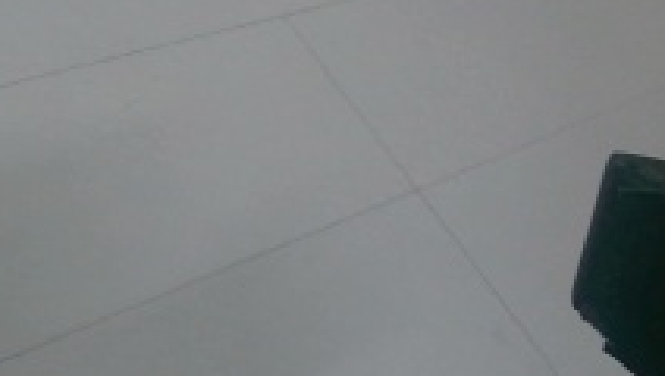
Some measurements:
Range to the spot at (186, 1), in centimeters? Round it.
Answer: 27 cm
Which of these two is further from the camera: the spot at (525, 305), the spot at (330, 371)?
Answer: The spot at (525, 305)
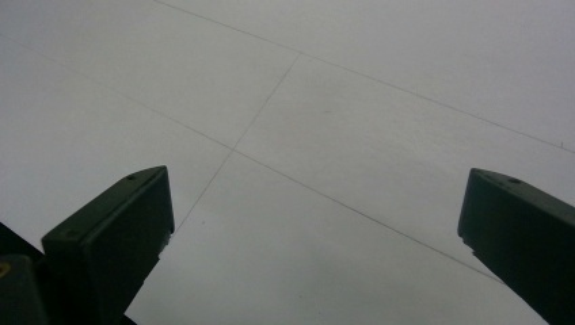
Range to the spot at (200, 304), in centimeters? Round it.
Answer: 16 cm
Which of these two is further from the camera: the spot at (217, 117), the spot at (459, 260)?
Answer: The spot at (217, 117)
